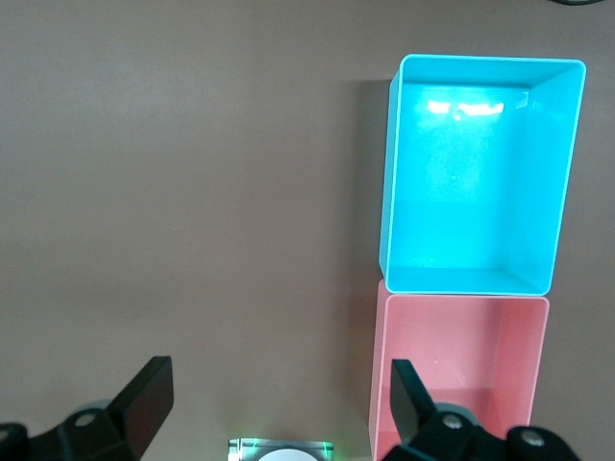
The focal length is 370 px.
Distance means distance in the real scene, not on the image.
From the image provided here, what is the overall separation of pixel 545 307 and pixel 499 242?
0.408ft

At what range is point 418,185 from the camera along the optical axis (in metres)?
0.598

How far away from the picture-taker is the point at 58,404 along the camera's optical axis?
2.190 ft

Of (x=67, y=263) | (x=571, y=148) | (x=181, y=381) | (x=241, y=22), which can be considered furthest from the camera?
(x=181, y=381)

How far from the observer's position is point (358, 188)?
1.963ft

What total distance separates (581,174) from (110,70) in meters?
0.758

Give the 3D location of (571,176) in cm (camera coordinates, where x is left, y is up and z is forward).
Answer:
(-42.3, 9.0, 59.5)

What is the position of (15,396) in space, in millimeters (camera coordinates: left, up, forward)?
(528, -295, 663)

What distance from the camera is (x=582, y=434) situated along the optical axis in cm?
68.7

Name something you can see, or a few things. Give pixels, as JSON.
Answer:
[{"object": "blue bin", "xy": [386, 192]}]

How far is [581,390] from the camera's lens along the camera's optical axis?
67.0 cm

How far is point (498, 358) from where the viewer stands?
65.2 centimetres

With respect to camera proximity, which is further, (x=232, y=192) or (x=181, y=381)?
(x=181, y=381)

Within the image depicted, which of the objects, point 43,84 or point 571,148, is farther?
point 43,84

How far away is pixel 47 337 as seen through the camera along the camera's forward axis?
642 mm

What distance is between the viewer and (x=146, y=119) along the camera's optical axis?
0.574 meters

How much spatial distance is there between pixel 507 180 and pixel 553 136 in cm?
9.4

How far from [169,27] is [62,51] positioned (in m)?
0.166
